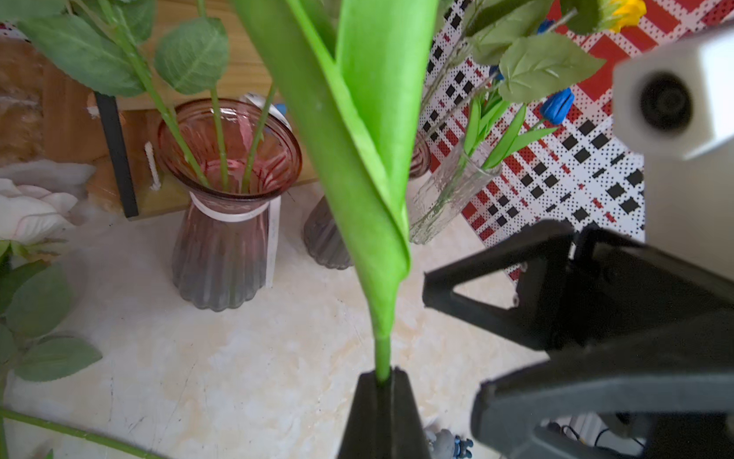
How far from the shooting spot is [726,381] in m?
0.067

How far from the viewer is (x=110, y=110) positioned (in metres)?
0.256

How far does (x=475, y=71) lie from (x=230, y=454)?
71.0 cm

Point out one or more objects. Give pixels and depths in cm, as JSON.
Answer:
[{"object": "ribbed purple-brown vase", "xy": [228, 214], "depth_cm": 24.4}]

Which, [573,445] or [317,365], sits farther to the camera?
[317,365]

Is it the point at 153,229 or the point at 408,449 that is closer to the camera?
the point at 408,449

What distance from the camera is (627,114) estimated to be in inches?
4.26

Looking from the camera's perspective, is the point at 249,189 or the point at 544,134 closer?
the point at 249,189

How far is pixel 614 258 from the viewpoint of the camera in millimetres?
126

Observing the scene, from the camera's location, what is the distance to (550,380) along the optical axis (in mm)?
78

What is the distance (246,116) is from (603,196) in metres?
0.584

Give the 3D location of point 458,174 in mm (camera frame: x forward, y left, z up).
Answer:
(430, -137, 77)

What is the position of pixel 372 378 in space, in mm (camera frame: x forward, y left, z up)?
(90, -2, -41)

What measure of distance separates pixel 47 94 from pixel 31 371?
25.1 centimetres

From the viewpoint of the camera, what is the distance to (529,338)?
153 millimetres

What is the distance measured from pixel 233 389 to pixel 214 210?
0.667ft

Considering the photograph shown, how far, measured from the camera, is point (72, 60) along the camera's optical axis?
164mm

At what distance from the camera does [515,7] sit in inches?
10.71
